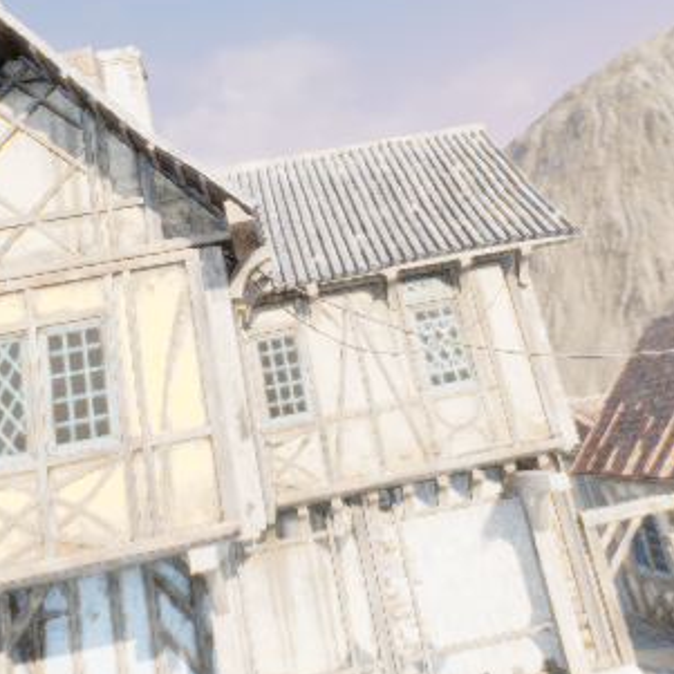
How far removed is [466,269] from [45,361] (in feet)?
20.5

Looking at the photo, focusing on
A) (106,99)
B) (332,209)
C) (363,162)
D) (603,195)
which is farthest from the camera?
(603,195)

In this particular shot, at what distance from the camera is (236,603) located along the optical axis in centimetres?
901

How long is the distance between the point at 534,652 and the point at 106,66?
38.9 ft

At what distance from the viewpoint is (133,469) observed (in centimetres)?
748

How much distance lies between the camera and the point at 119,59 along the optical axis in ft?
41.2

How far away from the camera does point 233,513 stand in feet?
24.6

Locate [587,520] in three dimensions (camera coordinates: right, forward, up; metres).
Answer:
(3.67, 11.45, -2.60)

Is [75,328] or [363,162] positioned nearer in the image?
[75,328]

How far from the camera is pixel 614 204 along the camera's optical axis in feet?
231

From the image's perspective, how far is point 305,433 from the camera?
1079 cm

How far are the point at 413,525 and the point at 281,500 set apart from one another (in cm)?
209

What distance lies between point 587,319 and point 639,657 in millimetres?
50360

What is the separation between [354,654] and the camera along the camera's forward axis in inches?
431

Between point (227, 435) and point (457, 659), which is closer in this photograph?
point (227, 435)

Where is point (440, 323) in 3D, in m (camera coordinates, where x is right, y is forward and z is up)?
(1.55, 11.19, 0.28)

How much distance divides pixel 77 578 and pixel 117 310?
3718 millimetres

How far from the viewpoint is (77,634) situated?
924cm

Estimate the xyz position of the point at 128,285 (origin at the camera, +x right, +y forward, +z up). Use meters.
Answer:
(-2.30, 7.75, 0.59)

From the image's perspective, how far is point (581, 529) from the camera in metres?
11.6

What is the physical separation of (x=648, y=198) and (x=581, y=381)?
2320 cm

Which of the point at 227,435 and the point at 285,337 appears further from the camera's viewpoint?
the point at 285,337

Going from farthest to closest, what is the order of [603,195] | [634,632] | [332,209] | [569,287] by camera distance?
[603,195], [569,287], [634,632], [332,209]
